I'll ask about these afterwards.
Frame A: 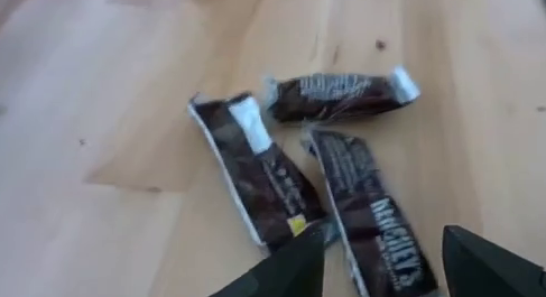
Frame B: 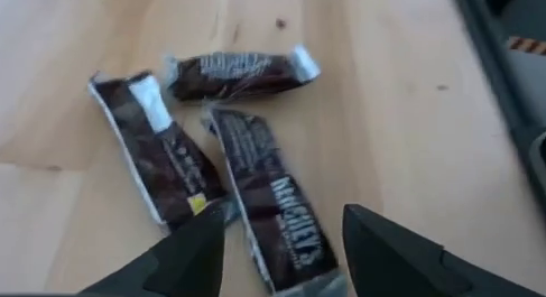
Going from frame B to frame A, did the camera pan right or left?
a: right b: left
b

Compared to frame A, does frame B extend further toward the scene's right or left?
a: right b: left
a

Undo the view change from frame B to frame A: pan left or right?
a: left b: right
b

